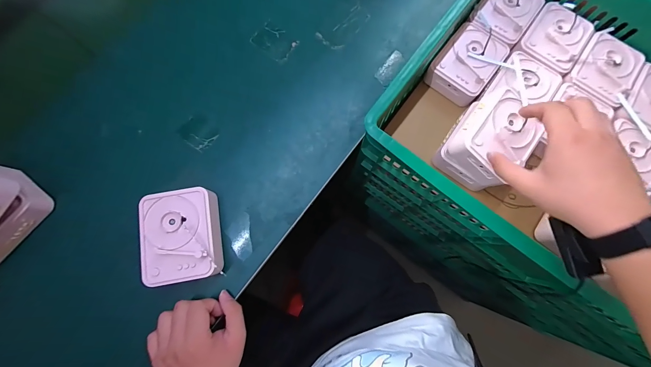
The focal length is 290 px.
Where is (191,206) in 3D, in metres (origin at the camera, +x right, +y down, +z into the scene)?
(-0.187, 0.033, 0.398)

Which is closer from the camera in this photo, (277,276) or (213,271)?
(213,271)

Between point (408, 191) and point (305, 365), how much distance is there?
0.356 metres

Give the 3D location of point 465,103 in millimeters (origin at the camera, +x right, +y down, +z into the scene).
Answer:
(246, -140, 501)

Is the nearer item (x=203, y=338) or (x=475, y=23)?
(x=203, y=338)

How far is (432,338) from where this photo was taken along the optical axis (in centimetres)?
47.5

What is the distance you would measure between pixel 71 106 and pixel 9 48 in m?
0.137

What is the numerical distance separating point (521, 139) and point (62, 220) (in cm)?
81.0

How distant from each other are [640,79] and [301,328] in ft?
2.447

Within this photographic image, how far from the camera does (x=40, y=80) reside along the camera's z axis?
0.568 m

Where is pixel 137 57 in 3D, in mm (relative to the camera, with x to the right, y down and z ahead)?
(-390, -262, 591)

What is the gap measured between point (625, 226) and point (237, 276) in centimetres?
44.6

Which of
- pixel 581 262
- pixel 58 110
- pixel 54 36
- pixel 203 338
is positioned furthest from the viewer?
pixel 54 36

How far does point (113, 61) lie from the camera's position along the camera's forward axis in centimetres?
54.8

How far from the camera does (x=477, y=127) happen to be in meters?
0.409

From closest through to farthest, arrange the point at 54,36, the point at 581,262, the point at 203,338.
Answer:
the point at 581,262 < the point at 203,338 < the point at 54,36

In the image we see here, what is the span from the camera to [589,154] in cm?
28.9

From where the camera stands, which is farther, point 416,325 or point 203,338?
point 416,325

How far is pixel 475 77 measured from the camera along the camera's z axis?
48.4 cm

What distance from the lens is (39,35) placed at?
20.45 inches

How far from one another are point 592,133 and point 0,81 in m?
0.896

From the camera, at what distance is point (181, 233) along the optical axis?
0.393m

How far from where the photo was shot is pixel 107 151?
587mm
